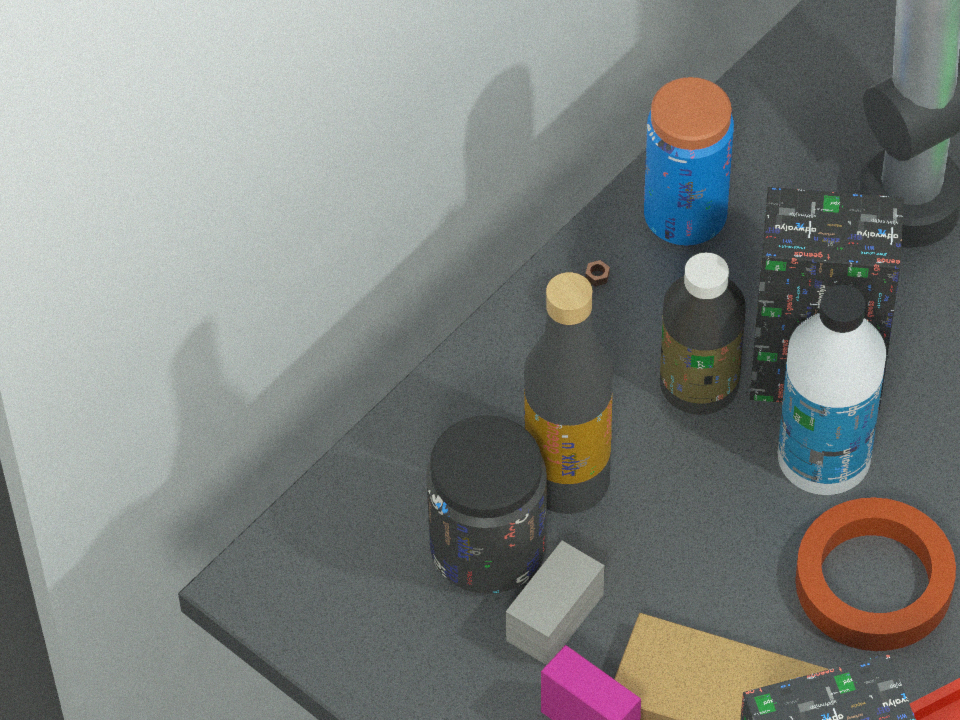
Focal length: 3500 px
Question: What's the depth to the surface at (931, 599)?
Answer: 239 cm

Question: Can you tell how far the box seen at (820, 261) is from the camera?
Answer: 236 cm

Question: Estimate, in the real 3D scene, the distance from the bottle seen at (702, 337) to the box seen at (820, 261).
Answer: 11 cm

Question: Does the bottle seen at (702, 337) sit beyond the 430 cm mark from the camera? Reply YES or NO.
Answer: NO

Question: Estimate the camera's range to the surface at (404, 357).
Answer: 287 cm

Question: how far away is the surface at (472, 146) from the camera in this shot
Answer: 275 cm

